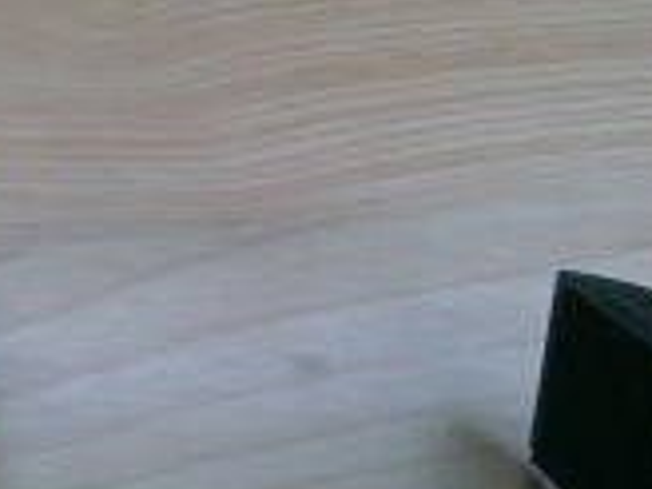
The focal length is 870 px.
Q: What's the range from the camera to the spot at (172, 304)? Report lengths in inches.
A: Approx. 4.4in.
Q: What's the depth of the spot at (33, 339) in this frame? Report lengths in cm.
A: Approx. 10.5cm.
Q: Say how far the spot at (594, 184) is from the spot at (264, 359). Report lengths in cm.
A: Approx. 5.7cm.
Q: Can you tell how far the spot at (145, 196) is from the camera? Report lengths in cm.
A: Approx. 11.8cm.
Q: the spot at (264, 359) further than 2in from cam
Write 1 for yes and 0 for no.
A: 1
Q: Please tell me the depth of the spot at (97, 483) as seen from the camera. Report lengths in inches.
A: Approx. 3.8in.
